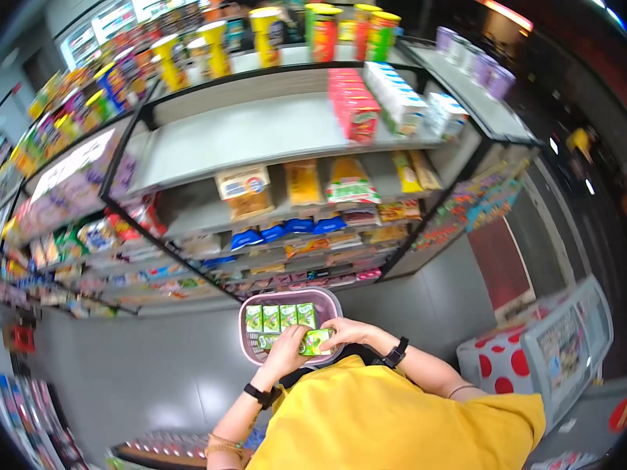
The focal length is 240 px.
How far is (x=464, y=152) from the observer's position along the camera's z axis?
1.854 feet

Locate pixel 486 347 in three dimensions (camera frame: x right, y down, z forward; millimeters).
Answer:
(1111, 733, 1130)

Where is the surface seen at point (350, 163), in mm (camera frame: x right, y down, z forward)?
(115, -221, 723)

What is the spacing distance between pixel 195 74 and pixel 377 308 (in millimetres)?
1679

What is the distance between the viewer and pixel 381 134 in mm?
558

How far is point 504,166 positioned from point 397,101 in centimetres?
39.6

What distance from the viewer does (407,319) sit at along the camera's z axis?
1684 millimetres

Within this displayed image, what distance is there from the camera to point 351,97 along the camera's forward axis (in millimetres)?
466

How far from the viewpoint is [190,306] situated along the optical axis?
147.7 centimetres

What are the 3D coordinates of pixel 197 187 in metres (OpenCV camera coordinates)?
(-0.390, -0.159, 0.735)

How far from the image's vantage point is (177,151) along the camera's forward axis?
547 millimetres

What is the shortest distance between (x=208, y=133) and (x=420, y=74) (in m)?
0.68

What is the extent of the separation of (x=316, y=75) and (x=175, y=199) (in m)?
0.62

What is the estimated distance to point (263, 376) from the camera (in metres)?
0.48

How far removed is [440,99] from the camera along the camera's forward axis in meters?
0.48

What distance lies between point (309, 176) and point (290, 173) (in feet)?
0.17

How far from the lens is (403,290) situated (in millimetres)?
1756

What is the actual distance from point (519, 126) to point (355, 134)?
683mm
